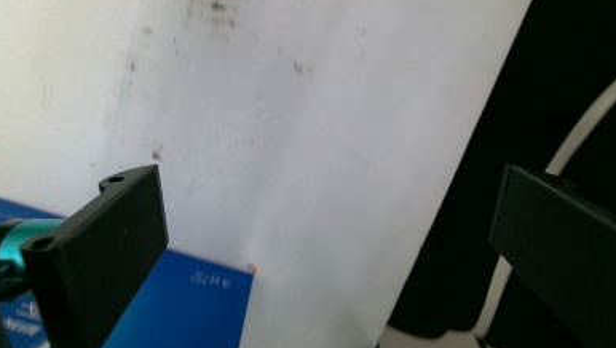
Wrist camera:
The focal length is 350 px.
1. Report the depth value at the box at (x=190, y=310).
24.9 cm
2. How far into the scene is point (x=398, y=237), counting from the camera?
32.5 cm
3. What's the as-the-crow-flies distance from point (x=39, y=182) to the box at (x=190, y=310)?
18.6 cm
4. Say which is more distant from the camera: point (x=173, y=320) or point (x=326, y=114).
point (x=326, y=114)
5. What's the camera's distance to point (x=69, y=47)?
27.4 cm
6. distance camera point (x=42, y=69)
27.7 cm
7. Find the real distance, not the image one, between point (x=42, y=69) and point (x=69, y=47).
3.0 cm
